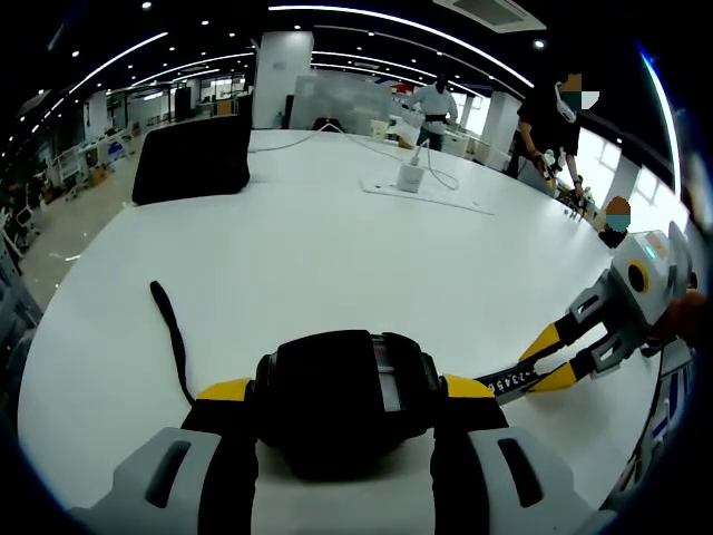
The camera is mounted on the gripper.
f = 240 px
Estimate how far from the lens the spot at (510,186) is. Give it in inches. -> 30.9 inches
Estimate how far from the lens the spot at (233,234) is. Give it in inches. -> 10.3 inches
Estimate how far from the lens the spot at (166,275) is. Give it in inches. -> 7.7 inches
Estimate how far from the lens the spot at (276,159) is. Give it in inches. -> 19.2 inches
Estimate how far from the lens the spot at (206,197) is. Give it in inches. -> 12.7 inches
